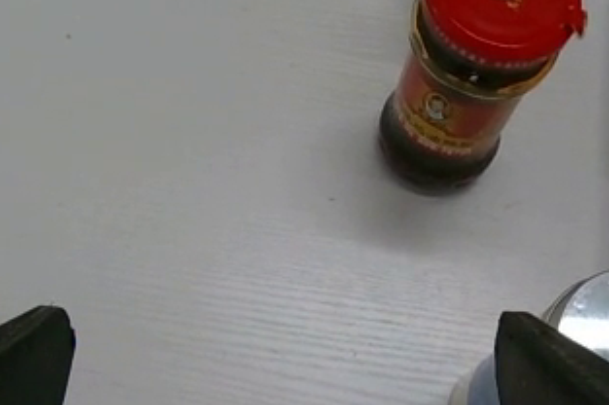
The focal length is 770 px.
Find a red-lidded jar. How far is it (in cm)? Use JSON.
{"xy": [497, 10], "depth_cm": 30.3}
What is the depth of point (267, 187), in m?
0.418
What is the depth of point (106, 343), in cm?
38.2
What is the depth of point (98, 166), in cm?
41.6
